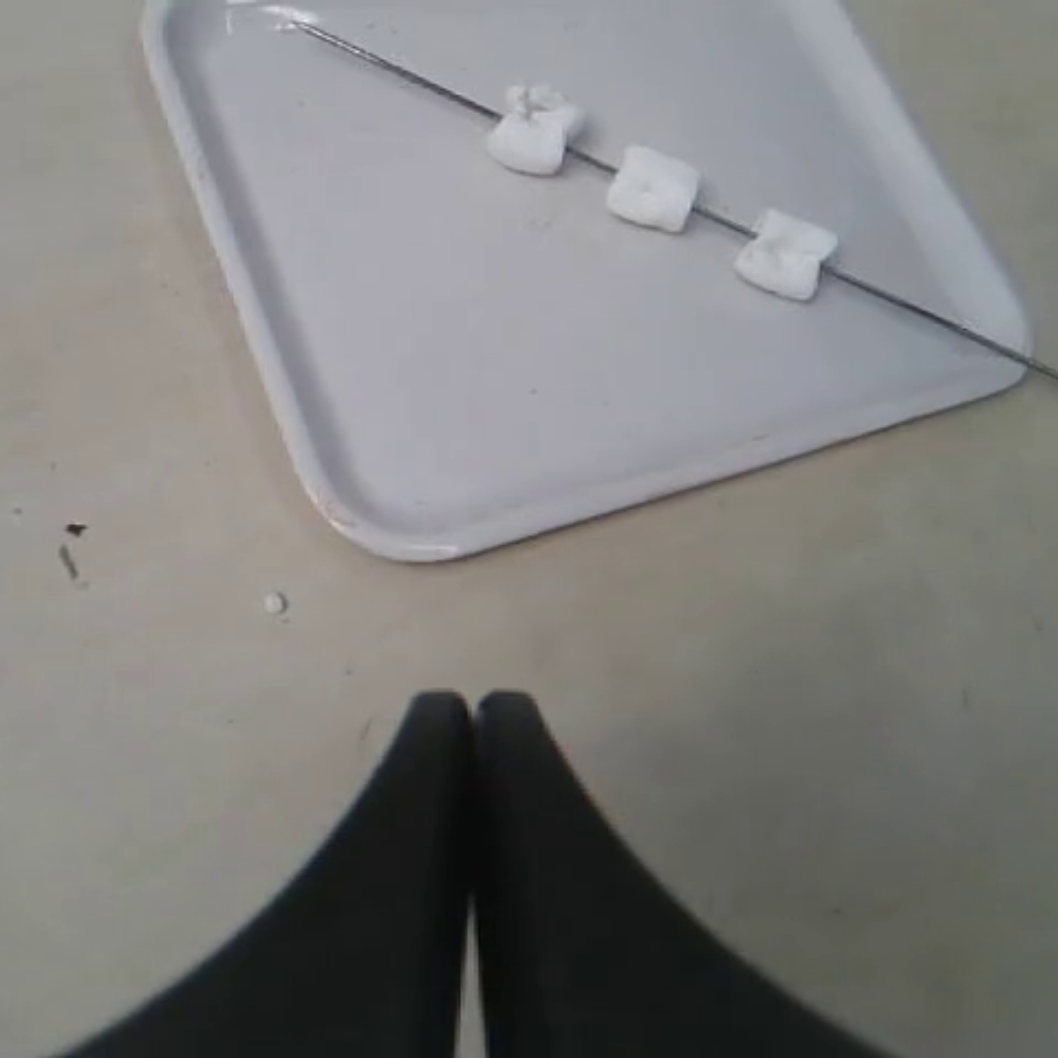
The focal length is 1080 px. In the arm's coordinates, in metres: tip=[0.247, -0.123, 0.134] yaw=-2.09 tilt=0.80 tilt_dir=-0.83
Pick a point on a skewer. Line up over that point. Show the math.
Skewer: pixel (735, 225)
Where the gripper would land: (274, 851)
Offset right in the picture ≈ 0.137 m
Offset up in the picture ≈ 0.199 m
Picture right, in the arm's axes = (cos(yaw), sin(yaw)) = (cos(-2.09), sin(-2.09)) = (-0.496, -0.868)
Picture up, in the arm's axes = (-sin(yaw), cos(yaw)) = (0.868, -0.496)
Move = offset right × picture right + offset up × picture up = 0.137 × (-0.496, -0.868) + 0.199 × (0.868, -0.496) = (0.105, -0.218) m
Target = tip + move = (0.247, -0.123) + (0.105, -0.218) = (0.352, -0.341) m
Length of the move = √(0.105² + (-0.218)²) = 0.242 m
Already lined up (within 0.02 m)? 0.242 ≥ 0.02, so no
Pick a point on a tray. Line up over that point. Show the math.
Tray: pixel (494, 362)
Where the gripper would land: (274, 851)
Offset right in the picture ≈ 0.054 m
Offset up in the picture ≈ 0.136 m
Picture right, in the arm's axes = (cos(yaw), sin(yaw)) = (cos(-2.09), sin(-2.09)) = (-0.496, -0.868)
Picture up, in the arm's axes = (-sin(yaw), cos(yaw)) = (0.868, -0.496)
Move = offset right × picture right + offset up × picture up = 0.054 × (-0.496, -0.868) + 0.136 × (0.868, -0.496) = (0.091, -0.114) m
Target = tip + move = (0.247, -0.123) + (0.091, -0.114) = (0.338, -0.237) m
Length of the move = √(0.091² + (-0.114)²) = 0.146 m
Already lined up (within 0.02 m)? 0.146 ≥ 0.02, so no
